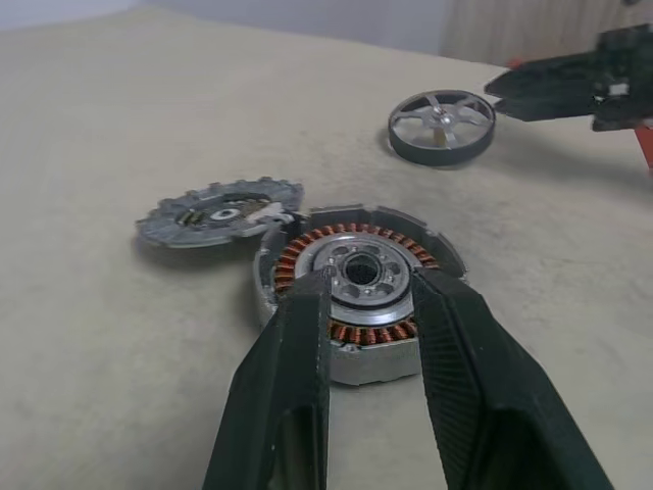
pixel (407, 317) depth from viewpoint: 147 millimetres.
distance from pixel (119, 284) to pixel (351, 326): 116 millimetres.
farther object (pixel (479, 256) | pixel (320, 343)): Pixel (479, 256).
pixel (351, 326) camera depth: 142 millimetres.
measured distance pixel (312, 345) to pixel (320, 343): 3 millimetres.
closer to camera (pixel (557, 86) vs pixel (312, 345)): Pixel (312, 345).
pixel (119, 284) depth estimate: 188 millimetres.
pixel (479, 256) ↔ pixel (407, 317) distance: 84 millimetres.
